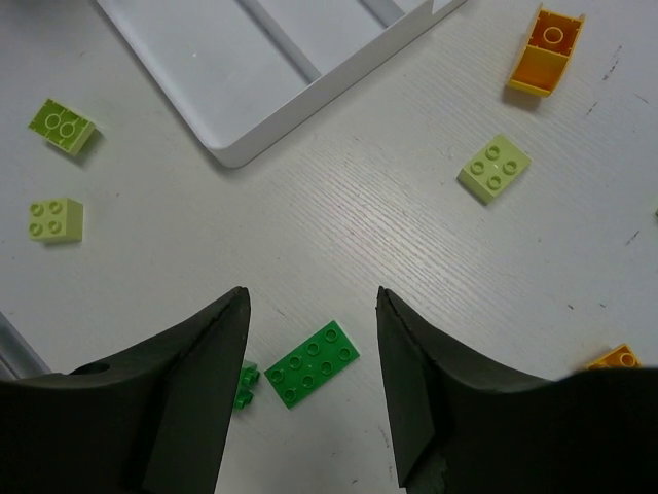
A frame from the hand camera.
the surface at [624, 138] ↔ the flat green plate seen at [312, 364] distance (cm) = 29.0
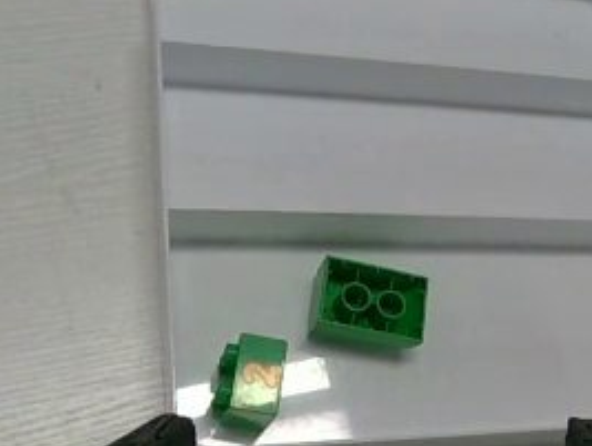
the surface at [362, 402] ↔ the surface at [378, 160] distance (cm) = 12.2
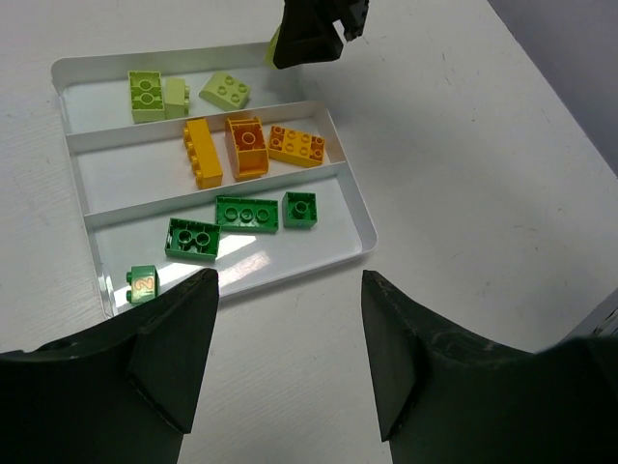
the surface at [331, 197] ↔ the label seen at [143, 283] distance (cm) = 21.8
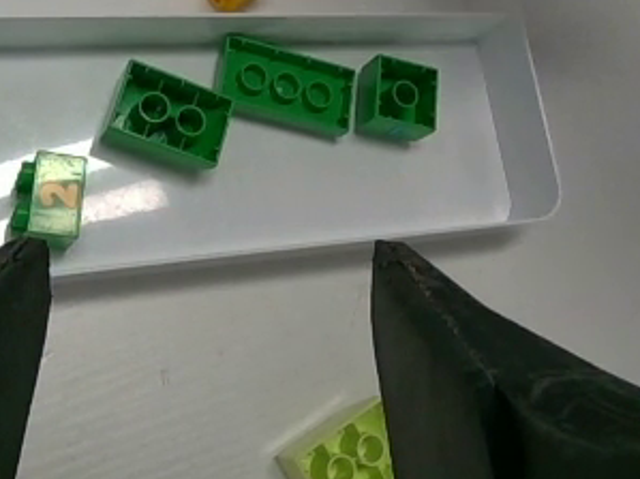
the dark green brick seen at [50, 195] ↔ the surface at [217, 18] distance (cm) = 10.8
